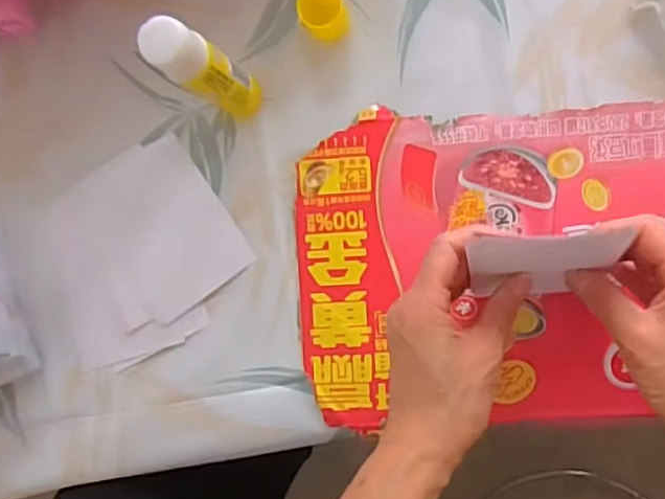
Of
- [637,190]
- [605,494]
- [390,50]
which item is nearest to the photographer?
[637,190]

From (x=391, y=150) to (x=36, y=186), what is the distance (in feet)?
0.822

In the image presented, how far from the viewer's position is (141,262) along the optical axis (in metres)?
0.464

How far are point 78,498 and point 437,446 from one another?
0.289 m

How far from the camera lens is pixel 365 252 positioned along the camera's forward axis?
427 millimetres

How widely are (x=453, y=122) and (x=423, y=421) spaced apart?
0.659 feet

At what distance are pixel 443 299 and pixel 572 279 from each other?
8.4cm

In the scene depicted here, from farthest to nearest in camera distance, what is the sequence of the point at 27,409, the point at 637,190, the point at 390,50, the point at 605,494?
the point at 605,494, the point at 27,409, the point at 390,50, the point at 637,190

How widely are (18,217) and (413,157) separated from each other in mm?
276

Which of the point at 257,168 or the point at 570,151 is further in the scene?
the point at 257,168

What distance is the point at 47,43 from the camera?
19.03 inches

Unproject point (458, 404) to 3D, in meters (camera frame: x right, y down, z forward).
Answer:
(0.065, 0.079, 0.314)

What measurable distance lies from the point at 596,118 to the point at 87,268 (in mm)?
358

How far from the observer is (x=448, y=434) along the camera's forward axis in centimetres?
30.9

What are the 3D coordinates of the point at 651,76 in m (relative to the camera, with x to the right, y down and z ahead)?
(0.206, -0.111, 0.382)

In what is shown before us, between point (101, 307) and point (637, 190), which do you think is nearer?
point (637, 190)

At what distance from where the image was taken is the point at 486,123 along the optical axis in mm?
408

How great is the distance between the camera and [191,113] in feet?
1.527

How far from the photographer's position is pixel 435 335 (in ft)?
1.045

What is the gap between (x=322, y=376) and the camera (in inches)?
17.00

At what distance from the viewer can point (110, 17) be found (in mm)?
476

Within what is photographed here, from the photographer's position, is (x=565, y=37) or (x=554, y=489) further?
(x=554, y=489)

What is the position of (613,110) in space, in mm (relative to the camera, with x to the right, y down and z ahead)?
(181, -90, 386)
